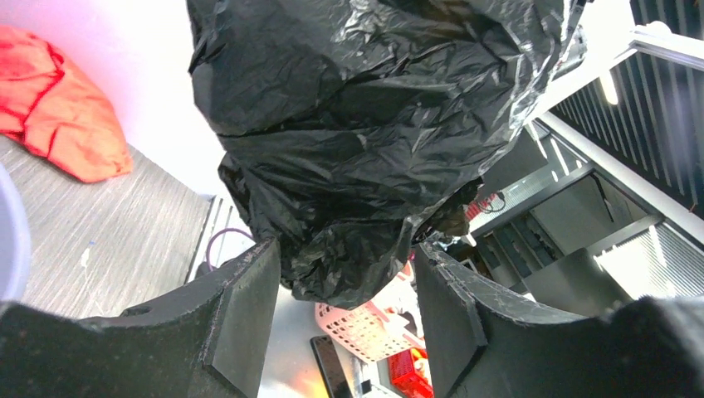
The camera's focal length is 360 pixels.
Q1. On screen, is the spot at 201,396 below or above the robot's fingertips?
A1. below

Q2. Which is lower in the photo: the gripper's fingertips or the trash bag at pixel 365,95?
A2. the gripper's fingertips

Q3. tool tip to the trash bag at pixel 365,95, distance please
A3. approx. 0.062 metres

